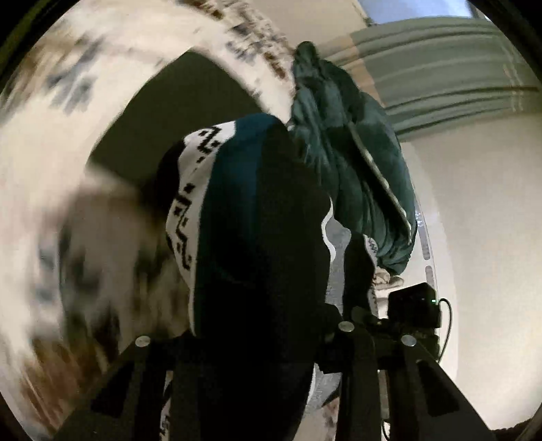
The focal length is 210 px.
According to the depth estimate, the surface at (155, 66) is 20.0 cm from the camera.
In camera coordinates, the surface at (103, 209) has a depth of 13.9 cm.
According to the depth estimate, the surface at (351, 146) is 49.1 cm from the camera.
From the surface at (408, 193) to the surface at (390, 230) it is 12.5 cm.
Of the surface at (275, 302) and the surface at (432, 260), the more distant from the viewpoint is the surface at (432, 260).
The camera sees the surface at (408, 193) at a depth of 50.3 cm.
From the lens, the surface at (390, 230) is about 56.3 cm away.
